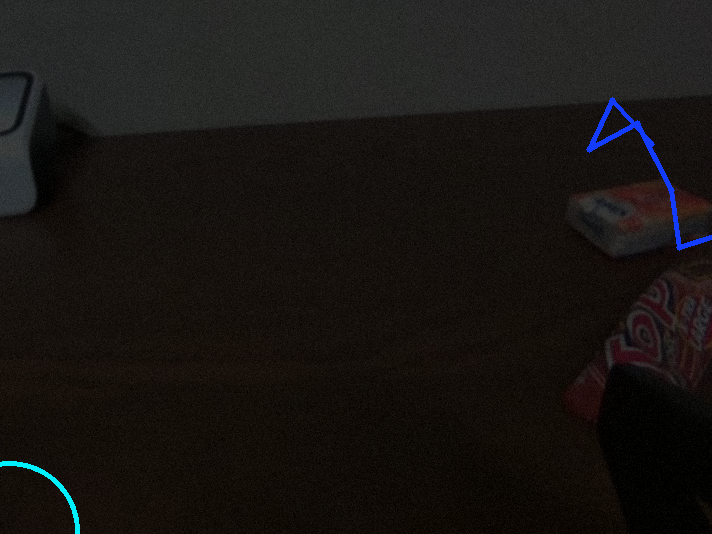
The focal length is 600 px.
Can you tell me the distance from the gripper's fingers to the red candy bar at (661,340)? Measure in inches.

11.3

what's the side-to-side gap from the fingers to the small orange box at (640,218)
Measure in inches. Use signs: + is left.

-8.9

